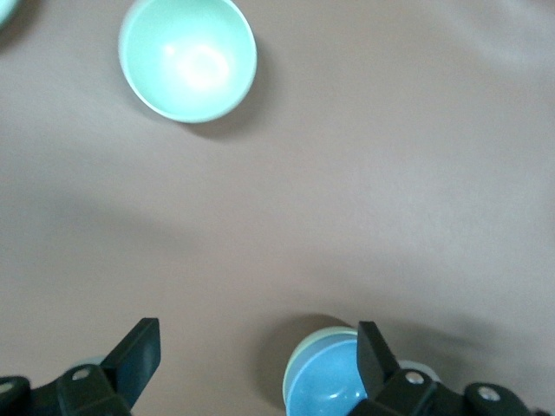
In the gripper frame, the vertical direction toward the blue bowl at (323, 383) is down.
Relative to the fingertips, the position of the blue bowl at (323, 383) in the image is lower.
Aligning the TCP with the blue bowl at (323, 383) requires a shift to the right.
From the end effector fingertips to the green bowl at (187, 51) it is 13.3 inches.
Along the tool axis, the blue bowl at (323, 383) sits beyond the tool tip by 8.9 inches.
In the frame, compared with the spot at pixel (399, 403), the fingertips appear higher.
